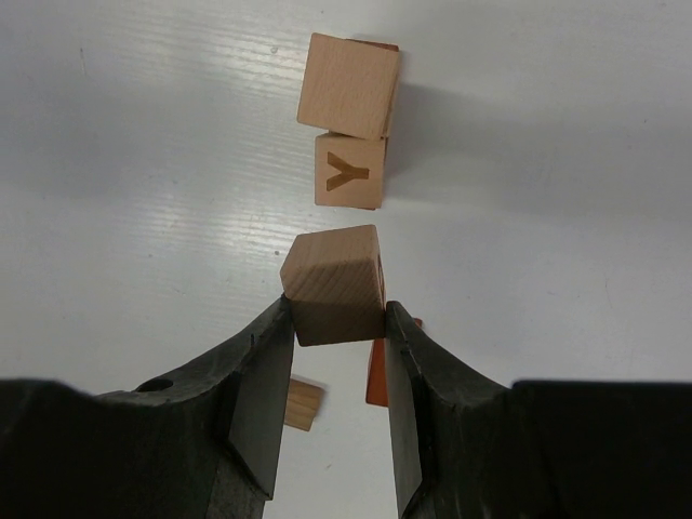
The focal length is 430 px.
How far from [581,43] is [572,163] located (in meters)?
0.064

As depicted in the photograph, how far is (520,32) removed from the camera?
226 millimetres

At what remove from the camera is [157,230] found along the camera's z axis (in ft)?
0.919

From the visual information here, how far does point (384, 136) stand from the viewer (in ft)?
0.590

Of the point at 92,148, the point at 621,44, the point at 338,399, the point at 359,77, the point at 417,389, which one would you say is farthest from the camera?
the point at 338,399

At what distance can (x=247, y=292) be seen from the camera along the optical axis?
29.0 centimetres

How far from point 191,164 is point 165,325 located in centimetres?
11.9

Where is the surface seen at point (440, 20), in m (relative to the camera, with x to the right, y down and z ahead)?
(0.046, -0.128, 0.227)

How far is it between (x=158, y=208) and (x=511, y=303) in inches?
9.40

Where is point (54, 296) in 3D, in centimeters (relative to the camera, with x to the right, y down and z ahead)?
(-21.7, 2.9, 30.3)

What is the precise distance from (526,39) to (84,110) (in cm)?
26.2

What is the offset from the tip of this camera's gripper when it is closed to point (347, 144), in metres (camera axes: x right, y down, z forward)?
(0.002, -0.066, 0.031)

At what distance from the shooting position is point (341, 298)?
13.5 centimetres

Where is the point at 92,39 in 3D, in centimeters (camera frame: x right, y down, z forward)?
(-15.3, -12.7, 24.4)

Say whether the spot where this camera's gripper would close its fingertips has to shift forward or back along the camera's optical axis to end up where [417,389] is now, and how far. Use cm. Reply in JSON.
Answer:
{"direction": "back", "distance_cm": 7.5}

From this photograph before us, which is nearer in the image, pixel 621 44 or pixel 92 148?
pixel 621 44

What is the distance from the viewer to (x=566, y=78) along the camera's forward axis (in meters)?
0.232

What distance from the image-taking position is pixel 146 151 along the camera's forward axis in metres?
0.264

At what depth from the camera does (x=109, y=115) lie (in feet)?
0.846

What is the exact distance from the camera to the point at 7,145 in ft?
0.883

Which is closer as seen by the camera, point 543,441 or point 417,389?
point 543,441

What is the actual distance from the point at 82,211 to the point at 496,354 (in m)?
0.295

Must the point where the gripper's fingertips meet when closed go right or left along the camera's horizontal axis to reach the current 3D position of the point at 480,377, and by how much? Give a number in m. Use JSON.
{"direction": "right", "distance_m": 0.030}

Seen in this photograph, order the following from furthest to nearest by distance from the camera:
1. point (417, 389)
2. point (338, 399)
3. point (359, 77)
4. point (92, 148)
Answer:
point (338, 399)
point (92, 148)
point (359, 77)
point (417, 389)

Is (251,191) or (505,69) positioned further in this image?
(251,191)

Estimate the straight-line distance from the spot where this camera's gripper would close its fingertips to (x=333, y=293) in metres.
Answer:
0.017

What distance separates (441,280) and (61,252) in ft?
0.856
